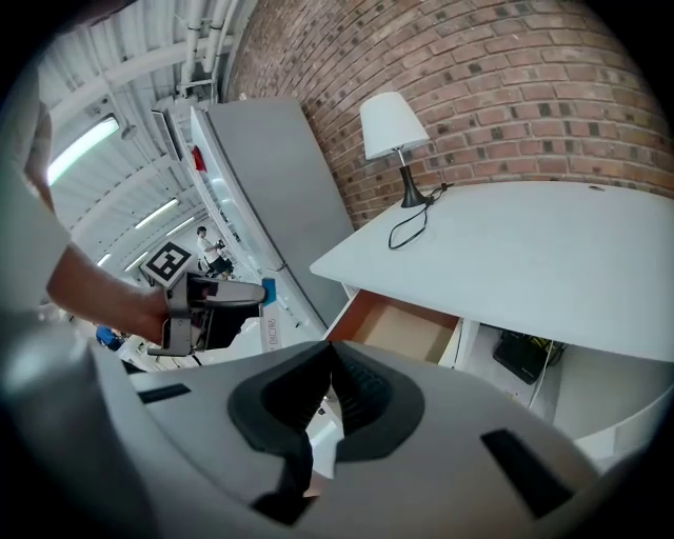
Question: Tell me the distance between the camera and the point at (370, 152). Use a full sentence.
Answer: The photo places the point at (370, 152) at a depth of 0.436 meters.

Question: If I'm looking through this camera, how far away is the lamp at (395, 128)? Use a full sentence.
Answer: The distance between the camera and the lamp at (395, 128) comes out to 0.350 meters.

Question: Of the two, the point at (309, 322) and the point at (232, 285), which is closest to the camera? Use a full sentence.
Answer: Of the point at (309, 322) and the point at (232, 285), the shallower in depth is the point at (232, 285).

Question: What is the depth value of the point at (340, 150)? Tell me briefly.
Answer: The point at (340, 150) is at a depth of 0.784 meters.

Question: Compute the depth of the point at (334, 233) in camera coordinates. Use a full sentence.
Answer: The z-distance from the camera to the point at (334, 233) is 0.913 meters.

